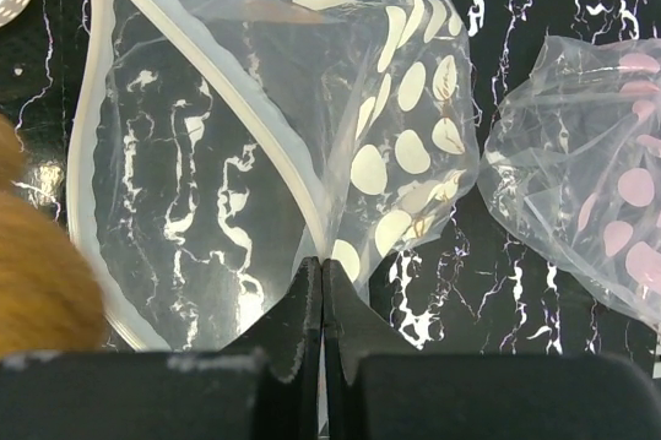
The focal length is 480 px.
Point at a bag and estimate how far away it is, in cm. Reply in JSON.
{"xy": [599, 172], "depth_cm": 31.6}
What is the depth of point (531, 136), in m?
0.373
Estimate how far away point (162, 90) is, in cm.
34.3
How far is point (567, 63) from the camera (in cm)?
36.3
